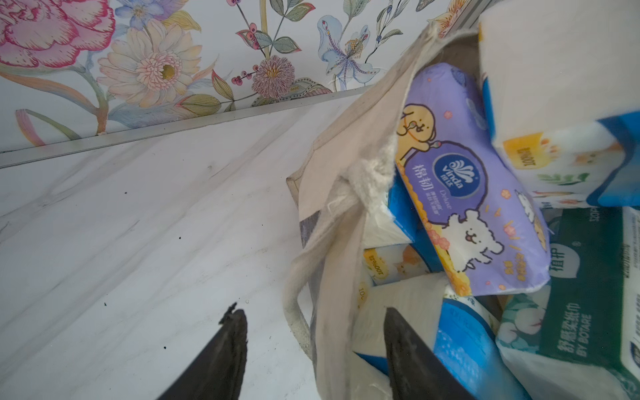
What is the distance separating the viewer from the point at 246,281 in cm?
31.0

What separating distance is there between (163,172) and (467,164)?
38.1 cm

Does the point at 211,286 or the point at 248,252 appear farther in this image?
the point at 248,252

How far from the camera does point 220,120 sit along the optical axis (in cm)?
40.8

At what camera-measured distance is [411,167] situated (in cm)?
14.8

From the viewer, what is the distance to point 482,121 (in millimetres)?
130

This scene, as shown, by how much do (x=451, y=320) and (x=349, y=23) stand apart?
46.4 centimetres

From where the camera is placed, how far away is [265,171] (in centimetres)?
38.5

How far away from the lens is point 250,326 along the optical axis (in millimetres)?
291

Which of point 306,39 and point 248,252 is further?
point 306,39

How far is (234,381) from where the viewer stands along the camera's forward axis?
0.082 m

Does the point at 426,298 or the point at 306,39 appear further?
the point at 306,39

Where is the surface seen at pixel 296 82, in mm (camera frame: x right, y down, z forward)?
(-42, -219, 468)

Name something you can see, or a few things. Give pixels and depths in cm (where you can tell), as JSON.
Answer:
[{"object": "lilac pack", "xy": [467, 208], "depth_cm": 13.2}, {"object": "green-white pack", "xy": [588, 277]}]

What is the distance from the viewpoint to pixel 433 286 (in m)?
0.168

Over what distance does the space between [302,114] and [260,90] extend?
0.297 ft

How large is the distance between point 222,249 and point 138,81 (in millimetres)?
252

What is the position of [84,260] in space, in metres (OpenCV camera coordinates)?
(-0.281, 0.074, 0.271)
